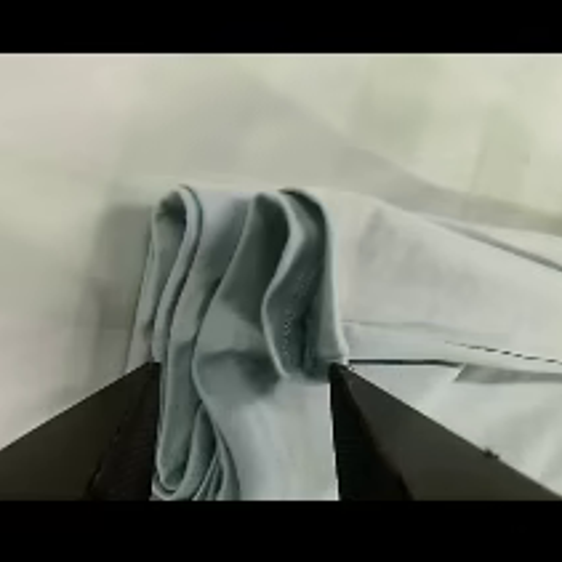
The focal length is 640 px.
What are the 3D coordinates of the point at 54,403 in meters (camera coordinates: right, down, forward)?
(-0.060, 0.033, 0.168)

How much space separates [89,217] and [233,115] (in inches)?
2.07

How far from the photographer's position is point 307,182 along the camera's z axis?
0.212 metres

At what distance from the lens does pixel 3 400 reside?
0.523 feet

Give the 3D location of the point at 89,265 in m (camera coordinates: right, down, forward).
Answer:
(-0.051, -0.004, 0.167)

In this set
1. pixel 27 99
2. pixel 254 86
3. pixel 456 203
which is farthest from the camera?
pixel 456 203

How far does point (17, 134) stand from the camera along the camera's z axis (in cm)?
14.8

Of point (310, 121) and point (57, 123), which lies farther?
point (310, 121)

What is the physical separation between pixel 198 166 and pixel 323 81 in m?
0.054

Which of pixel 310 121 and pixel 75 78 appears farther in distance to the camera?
pixel 310 121

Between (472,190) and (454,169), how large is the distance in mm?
17

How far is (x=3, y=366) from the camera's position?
15.8 cm

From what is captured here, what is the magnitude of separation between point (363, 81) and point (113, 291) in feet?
0.363

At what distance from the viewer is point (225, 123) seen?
0.609 feet

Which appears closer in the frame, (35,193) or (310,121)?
(35,193)

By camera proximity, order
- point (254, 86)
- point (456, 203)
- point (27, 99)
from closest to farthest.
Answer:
point (27, 99), point (254, 86), point (456, 203)

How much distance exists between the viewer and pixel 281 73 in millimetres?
194

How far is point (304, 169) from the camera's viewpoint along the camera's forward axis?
209mm

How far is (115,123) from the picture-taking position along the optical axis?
16.4cm

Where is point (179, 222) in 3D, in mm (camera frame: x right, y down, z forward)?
(-27, -16, 172)

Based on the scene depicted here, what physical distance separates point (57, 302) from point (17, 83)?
0.054 m

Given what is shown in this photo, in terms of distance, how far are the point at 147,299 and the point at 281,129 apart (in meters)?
0.069

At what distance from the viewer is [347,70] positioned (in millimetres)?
212
